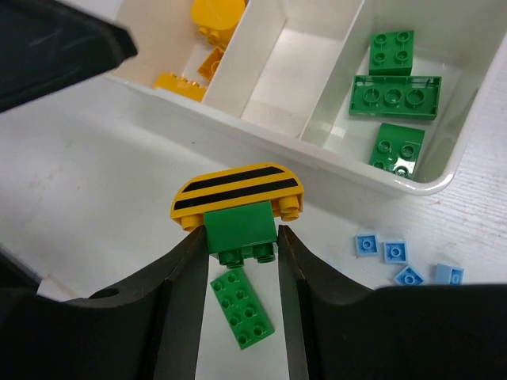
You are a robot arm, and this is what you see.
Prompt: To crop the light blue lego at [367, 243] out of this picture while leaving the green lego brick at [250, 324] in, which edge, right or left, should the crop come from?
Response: right

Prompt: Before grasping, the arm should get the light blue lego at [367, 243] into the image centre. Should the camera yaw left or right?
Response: right

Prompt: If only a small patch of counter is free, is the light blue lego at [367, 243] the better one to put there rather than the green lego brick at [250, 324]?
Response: yes

